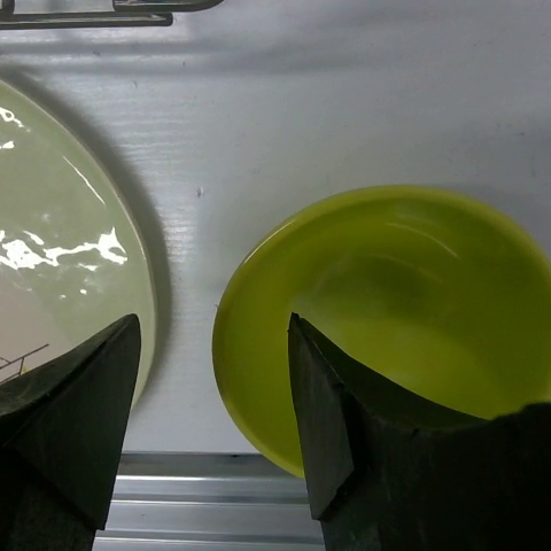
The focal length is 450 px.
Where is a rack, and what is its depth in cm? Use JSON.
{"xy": [100, 17], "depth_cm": 17.3}
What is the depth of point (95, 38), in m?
0.176
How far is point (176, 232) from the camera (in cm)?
19.9
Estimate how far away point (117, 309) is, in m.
0.208
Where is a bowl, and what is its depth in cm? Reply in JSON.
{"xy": [421, 280], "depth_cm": 18.0}
